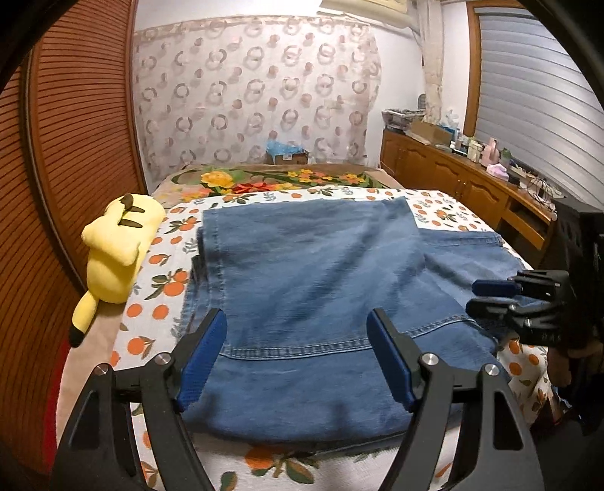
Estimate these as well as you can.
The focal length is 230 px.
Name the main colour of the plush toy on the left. Yellow
i need the depth for the bed at (445, 212) 443 millimeters.
How far away does the jeans at (313, 280) sit from the point where this was shot? 216 millimeters.
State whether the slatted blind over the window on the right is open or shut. Shut
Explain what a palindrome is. A palindrome is a word or phrase that reads the same forwards and backwards.
Could you work out the distance between the yellow plush toy at (116, 249) and the jeans at (313, 280)? 478 millimeters.
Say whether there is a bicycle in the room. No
Is the yellow plush toy at (116, 249) more in the foreground than the point at (497, 266)? No.
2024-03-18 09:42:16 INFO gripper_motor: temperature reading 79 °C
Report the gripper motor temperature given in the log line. 79 °C
